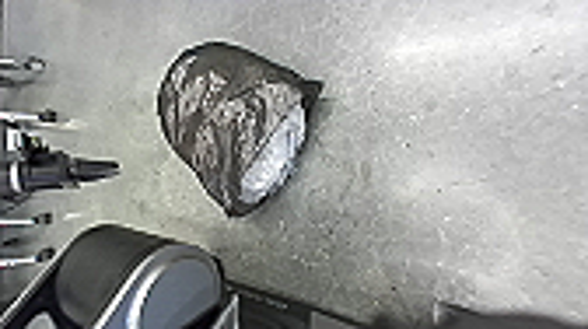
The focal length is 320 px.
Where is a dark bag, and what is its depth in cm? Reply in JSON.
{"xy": [218, 113], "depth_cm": 60.8}
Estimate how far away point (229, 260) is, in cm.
83.6
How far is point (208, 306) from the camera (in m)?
0.374
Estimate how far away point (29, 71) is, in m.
1.740
